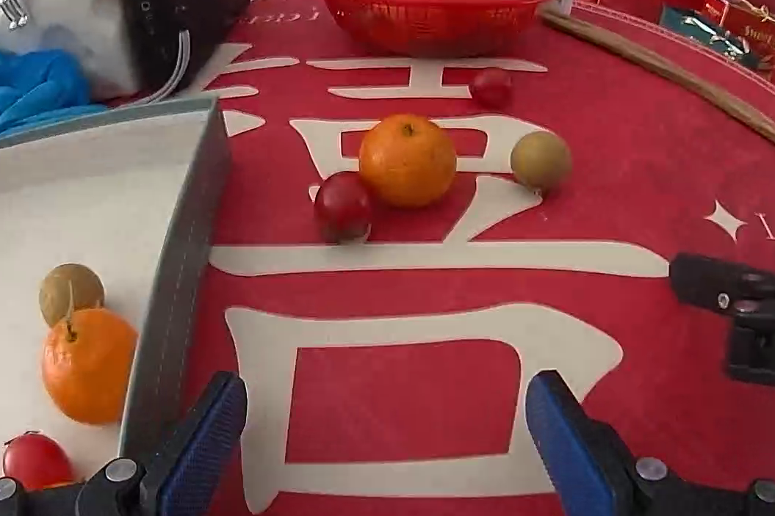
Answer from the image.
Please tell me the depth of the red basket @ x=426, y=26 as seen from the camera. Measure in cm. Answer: 23.0 cm
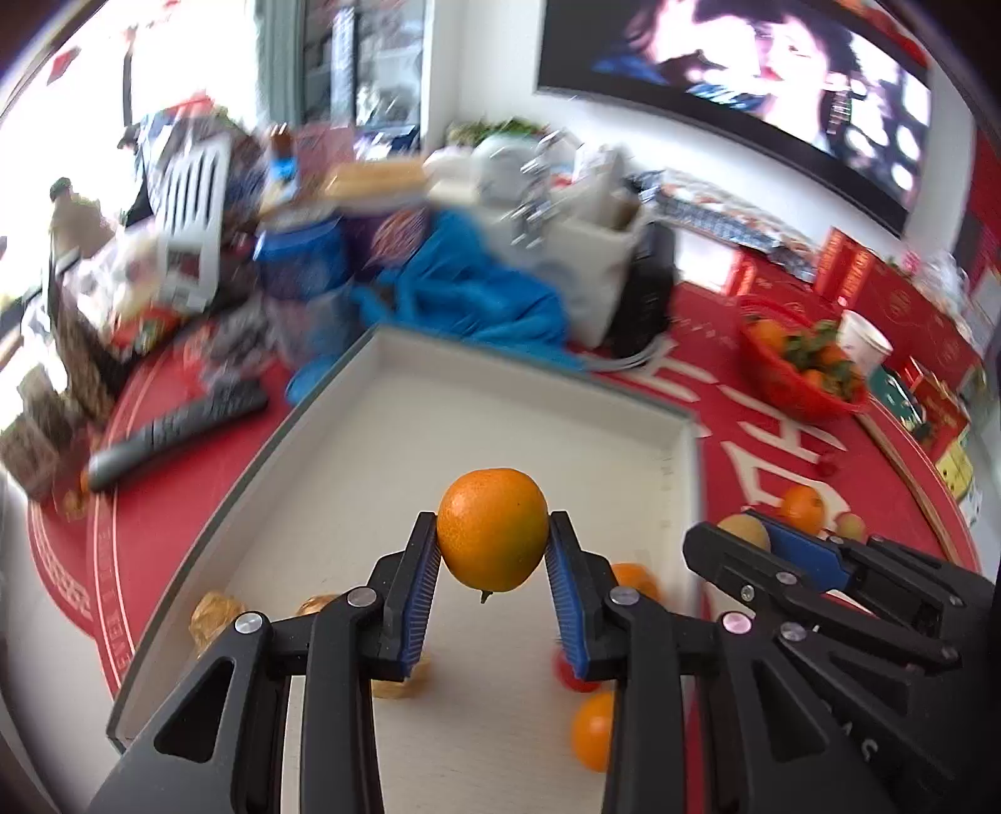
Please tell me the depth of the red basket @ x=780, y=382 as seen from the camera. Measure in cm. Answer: 24.5 cm
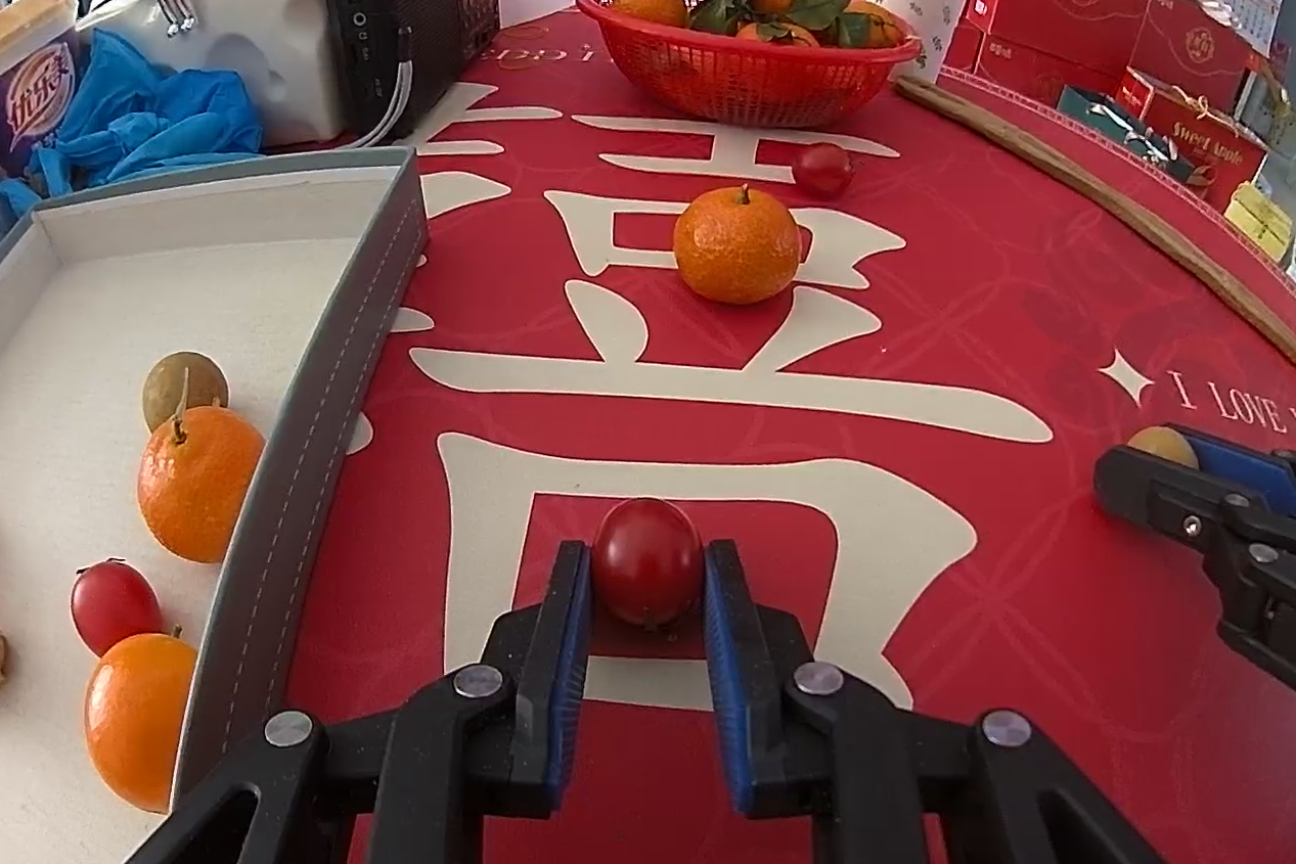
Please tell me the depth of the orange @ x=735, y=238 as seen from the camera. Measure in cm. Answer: 16.5 cm
